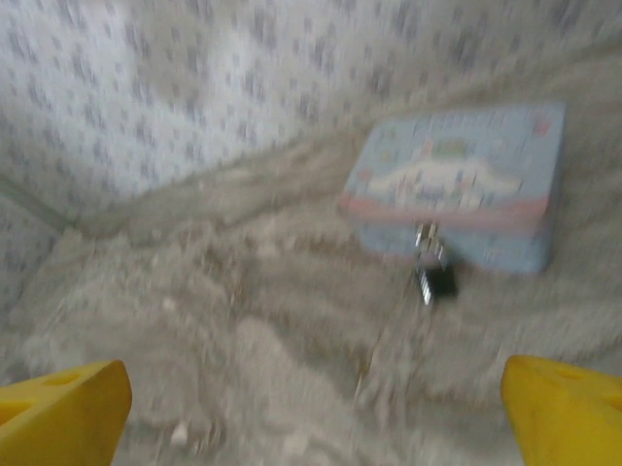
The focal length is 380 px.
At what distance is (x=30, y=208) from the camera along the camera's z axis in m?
0.784

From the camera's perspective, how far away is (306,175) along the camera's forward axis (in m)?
0.537

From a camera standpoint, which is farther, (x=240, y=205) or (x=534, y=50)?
(x=240, y=205)

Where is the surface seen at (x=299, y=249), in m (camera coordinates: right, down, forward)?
(-0.016, 0.020, 0.454)

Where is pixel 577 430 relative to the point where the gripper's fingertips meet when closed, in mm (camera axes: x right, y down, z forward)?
(48, 1, -24)

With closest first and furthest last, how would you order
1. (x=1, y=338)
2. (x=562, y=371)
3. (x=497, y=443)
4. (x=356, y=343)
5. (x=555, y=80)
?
(x=562, y=371), (x=497, y=443), (x=356, y=343), (x=555, y=80), (x=1, y=338)

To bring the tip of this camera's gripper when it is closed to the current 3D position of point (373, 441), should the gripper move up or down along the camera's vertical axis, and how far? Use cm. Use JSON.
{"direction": "down", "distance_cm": 12.6}

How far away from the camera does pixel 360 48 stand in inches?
18.42

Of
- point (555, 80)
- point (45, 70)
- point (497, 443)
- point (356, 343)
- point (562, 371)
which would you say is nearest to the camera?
point (562, 371)

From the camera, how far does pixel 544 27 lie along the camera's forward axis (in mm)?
422

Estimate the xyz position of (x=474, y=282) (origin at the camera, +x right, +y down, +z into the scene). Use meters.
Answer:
(0.141, 0.044, 0.331)

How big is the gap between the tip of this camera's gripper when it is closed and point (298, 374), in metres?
0.279

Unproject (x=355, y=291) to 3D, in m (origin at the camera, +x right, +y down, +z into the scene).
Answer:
(0.042, 0.059, 0.381)

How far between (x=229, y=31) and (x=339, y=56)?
14.1 cm

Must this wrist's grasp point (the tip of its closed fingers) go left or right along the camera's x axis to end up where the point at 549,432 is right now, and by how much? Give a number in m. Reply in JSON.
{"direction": "right", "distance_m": 0.048}

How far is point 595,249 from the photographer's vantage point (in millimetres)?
301

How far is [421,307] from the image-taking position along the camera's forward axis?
33.9cm

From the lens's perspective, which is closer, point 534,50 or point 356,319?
point 356,319

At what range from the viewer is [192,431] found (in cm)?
37.0

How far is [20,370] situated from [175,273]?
11.63 inches

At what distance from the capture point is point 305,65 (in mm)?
495

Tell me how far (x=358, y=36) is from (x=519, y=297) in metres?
0.346

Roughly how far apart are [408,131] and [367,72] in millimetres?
165

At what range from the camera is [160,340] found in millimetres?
470

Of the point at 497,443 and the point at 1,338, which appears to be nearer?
the point at 497,443

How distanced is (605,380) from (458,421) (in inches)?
9.06

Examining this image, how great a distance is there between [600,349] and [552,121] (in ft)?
0.551
